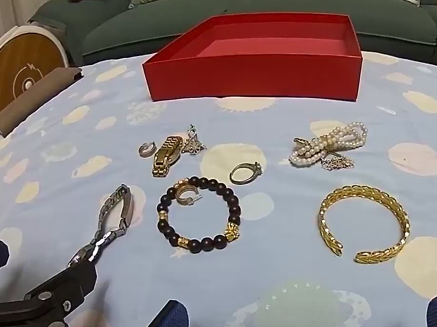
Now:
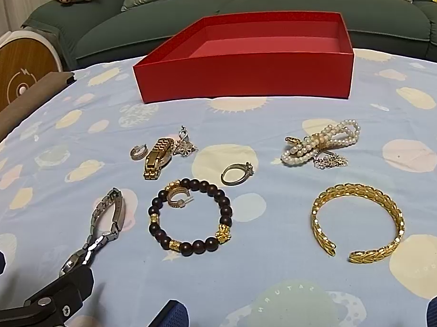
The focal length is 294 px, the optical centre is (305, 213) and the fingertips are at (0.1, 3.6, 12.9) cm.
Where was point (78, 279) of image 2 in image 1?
[80, 274]
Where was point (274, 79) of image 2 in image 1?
[283, 79]
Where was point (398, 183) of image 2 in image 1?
[404, 186]
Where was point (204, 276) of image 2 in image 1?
[212, 273]
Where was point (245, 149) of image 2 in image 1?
[253, 149]
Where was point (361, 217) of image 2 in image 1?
[367, 219]
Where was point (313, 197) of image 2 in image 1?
[321, 198]
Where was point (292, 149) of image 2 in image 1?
[300, 150]
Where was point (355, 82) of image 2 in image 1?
[362, 85]
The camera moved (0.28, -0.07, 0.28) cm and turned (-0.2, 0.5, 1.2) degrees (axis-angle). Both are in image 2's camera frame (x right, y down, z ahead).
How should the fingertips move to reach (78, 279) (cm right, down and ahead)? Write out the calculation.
Same point in image 1: (80, 274)
Lens distortion: too large to triangulate
Depth ~ 11.4 cm
Right of the camera ~ -11.6 cm
Down from the camera ~ 3.4 cm
Offset = (right, down, depth) - fingertips = (-11.6, 3.4, 11.4) - (0.1, 3.6, 12.9) = (-11.7, -0.2, -1.5) cm
Between the fingers? no
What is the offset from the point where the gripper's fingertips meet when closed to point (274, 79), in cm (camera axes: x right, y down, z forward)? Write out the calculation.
Same point in image 1: (283, 79)
Lens distortion: too large to triangulate
Depth ~ 26.9 cm
Right of the camera ~ -3.1 cm
Down from the camera ~ -13.3 cm
Offset = (right, down, depth) - fingertips = (-3.1, -13.3, 26.9) - (0.1, 3.6, 12.9) = (-3.2, -16.9, 14.0) cm
Between the fingers? no
